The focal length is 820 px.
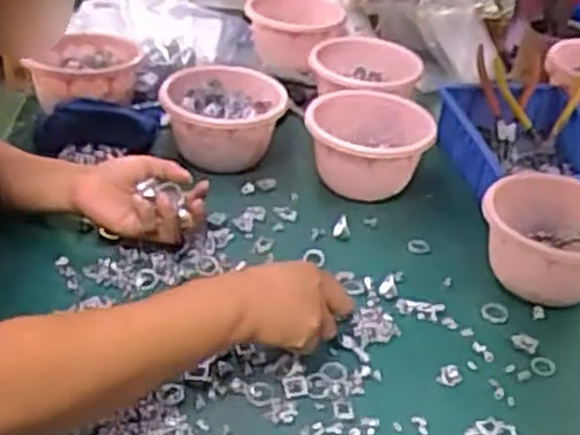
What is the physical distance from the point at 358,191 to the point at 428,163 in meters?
0.111

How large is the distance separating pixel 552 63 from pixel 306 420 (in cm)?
62.8

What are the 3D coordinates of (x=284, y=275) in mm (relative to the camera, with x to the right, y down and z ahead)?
(-4, 48, 676)

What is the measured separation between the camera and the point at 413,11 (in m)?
1.212

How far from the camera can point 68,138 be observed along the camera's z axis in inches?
38.93

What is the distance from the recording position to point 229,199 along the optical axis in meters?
0.925

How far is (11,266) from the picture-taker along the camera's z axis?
2.562ft

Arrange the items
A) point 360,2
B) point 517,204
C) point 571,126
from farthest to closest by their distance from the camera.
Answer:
1. point 360,2
2. point 571,126
3. point 517,204

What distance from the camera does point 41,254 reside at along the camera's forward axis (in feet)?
2.593

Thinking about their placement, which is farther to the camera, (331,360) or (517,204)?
(517,204)

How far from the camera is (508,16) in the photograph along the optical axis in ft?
4.259

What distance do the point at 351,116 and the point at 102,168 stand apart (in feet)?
1.077

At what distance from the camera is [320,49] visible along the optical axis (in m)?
1.102

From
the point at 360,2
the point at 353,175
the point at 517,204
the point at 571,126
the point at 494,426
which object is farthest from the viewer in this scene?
the point at 360,2

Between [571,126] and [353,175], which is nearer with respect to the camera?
[353,175]

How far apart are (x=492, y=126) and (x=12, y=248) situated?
613 millimetres

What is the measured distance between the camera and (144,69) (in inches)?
41.44

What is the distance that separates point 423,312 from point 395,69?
37.8 centimetres

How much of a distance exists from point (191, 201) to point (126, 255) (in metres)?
0.087

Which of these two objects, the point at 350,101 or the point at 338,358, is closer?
the point at 338,358

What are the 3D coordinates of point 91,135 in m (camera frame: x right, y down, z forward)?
(-0.235, -0.098, 0.967)

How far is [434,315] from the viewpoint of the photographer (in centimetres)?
79.3

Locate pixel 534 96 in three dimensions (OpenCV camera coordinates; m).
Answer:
(0.321, -0.159, 1.070)
